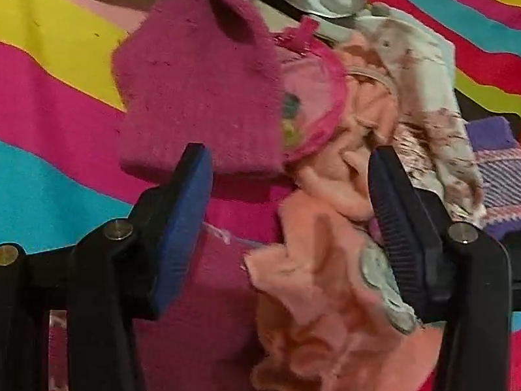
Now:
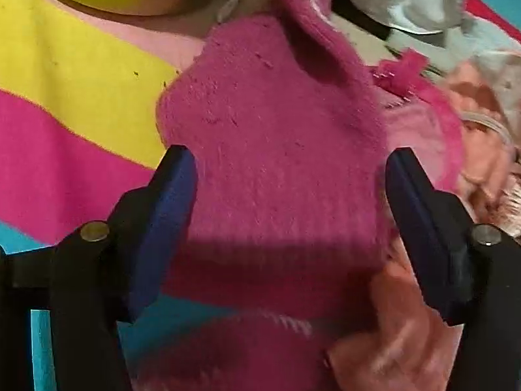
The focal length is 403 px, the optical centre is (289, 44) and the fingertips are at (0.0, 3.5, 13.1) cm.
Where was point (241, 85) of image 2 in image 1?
[174, 42]
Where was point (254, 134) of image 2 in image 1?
[182, 76]
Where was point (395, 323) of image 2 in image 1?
[299, 233]
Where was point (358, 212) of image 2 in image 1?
[259, 133]
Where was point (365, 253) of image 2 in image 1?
[265, 162]
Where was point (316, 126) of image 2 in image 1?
[230, 71]
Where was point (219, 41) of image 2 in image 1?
[160, 10]
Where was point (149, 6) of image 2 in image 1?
out of view
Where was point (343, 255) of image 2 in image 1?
[247, 163]
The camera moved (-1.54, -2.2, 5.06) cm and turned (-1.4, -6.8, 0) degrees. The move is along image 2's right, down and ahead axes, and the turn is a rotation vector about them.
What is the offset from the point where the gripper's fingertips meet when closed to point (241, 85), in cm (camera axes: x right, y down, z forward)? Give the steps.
Same point in image 1: (174, 42)
Lens distortion: small
With the camera's turn undone = (174, 42) rotated by (1.4, 6.8, 0) degrees = (224, 32)
Parallax in y = 32 − 85 = -53 px
Pixels from centre = 32 − 44 = -12 px
Depth = (focal length × move down − pixels from centre × move ahead) / parallax = (403 × (-2.2) − (-12) × 5.06) / (-53) = (-886.6 − (-60.72)) / (-53) = -825.88 / (-53) = 15.6 cm
Right of the camera = (x − centre x) × depth / focal length = (241 − 289) × 15.6 / 403 = -1.9 cm
Down from the camera = (y − centre y) × depth / focal length = (85 − 44) × 15.6 / 403 = 1.6 cm
From the fingertips = (right, down, depth) − fingertips = (-1.9, 1.6, 15.6) − (0.0, 3.5, 13.1) = (-1.9, -1.9, 2.5) cm
Is that point where the fingertips would close? no
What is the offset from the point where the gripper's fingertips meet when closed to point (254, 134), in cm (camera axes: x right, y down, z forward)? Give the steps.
Same point in image 1: (182, 76)
Lens distortion: small
With the camera's turn undone = (182, 76) rotated by (1.4, 6.8, 0) degrees = (232, 65)
Parallax in y = 65 − 134 = -69 px
Pixels from centre = 65 − 44 = 21 px
Depth = (focal length × move down − pixels from centre × move ahead) / parallax = (403 × (-2.2) − 21 × 5.06) / (-69) = (-886.6 − 106.26) / (-69) = -992.86 / (-69) = 14.4 cm
Right of the camera = (x − centre x) × depth / focal length = (254 − 289) × 14.4 / 403 = -1.3 cm
Down from the camera = (y − centre y) × depth / focal length = (134 − 44) × 14.4 / 403 = 3.2 cm
From the fingertips = (right, down, depth) − fingertips = (-1.3, 3.2, 14.4) − (0.0, 3.5, 13.1) = (-1.3, -0.3, 1.3) cm
Is that point where the fingertips would close? maybe
